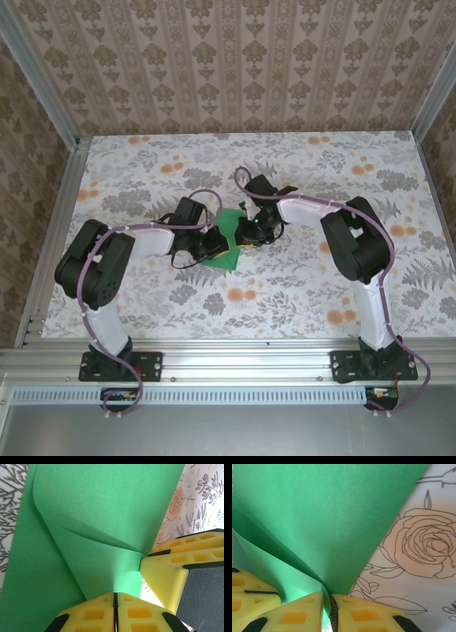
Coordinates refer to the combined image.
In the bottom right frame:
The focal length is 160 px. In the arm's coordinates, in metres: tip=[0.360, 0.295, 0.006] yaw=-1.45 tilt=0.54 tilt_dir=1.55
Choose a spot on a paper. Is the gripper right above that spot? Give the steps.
Paper: pixel (331, 500)
Spot straight below the gripper: (329, 598)
Offset right in the image ≈ 0.004 m
Offset up in the image ≈ 0.056 m
Image right, in the arm's axes = (cos(yaw), sin(yaw)) = (cos(-1.45), sin(-1.45)) = (0.121, -0.993)
Image up, in the arm's axes = (-sin(yaw), cos(yaw)) = (0.993, 0.121)
Move = offset right × image right + offset up × image up = 0.004 × (0.121, -0.993) + 0.056 × (0.993, 0.121) = (0.056, 0.003) m
New position = tip + move = (0.360, 0.295) + (0.056, 0.003) = (0.416, 0.298) m
Distance to move = √(0.056² + 0.003²) = 0.056 m
Lined up (within 0.02 m)? 0.056 ≥ 0.02, so no
